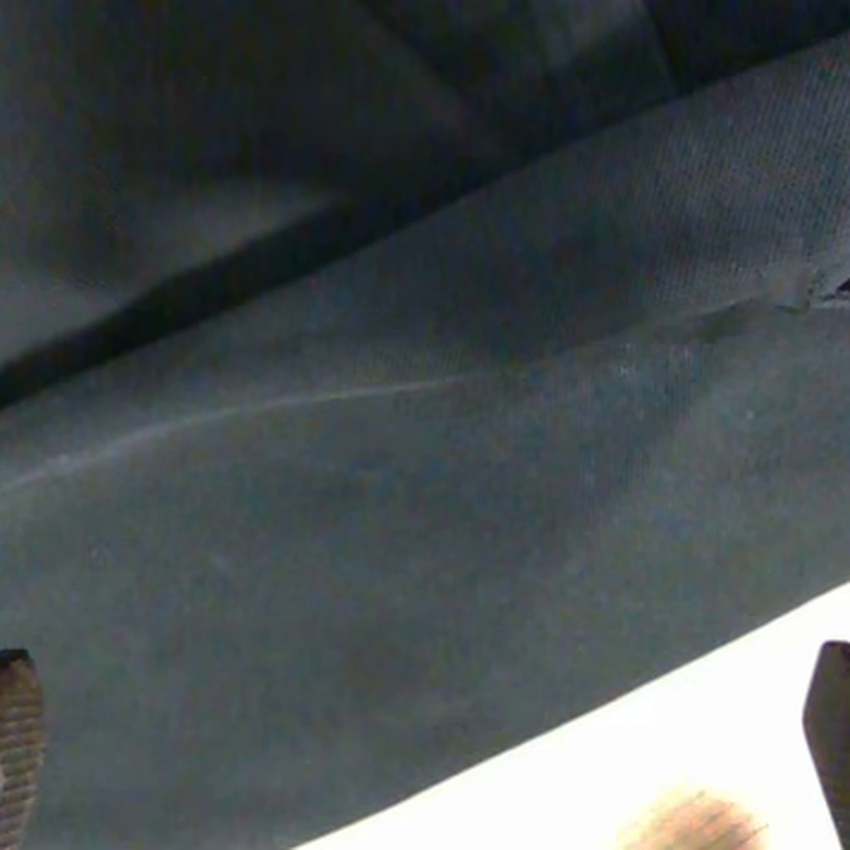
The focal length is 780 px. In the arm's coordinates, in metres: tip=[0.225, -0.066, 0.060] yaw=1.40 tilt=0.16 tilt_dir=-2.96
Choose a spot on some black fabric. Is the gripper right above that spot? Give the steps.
Black fabric: at (347, 536)
Spot straight below the gripper: (438, 495)
Error right in the image ≈ -0.020 m
Error up in the image ≈ -0.010 m
Image right, in the arm's axes = (cos(yaw), sin(yaw)) = (cos(1.40), sin(1.40)) = (0.170, 0.985)
Image up, in the arm's axes = (-sin(yaw), cos(yaw)) = (-0.985, 0.170)
Move = error right × image right + error up × image up = -0.020 × (0.170, 0.985) + (-0.010) × (-0.985, 0.170) = (0.006, -0.021) m
Target = tip + move = (0.225, -0.066) + (0.006, -0.021) = (0.231, -0.087) m
Distance to move = √(0.006² + (-0.021)²) = 0.022 m
Lined up (within 0.02 m)? 0.022 ≥ 0.02, so no
